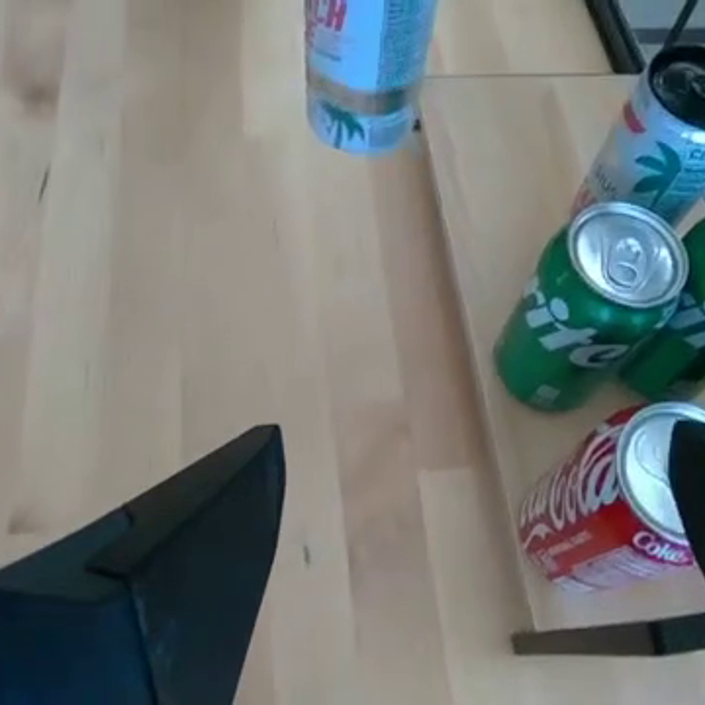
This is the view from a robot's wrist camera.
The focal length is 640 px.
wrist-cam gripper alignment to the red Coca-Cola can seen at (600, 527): right by 6 cm, down by 9 cm
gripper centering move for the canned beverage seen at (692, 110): right by 12 cm, up by 6 cm
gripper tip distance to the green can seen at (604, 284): 19 cm
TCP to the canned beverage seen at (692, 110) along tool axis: 21 cm
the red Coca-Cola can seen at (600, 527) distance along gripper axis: 11 cm
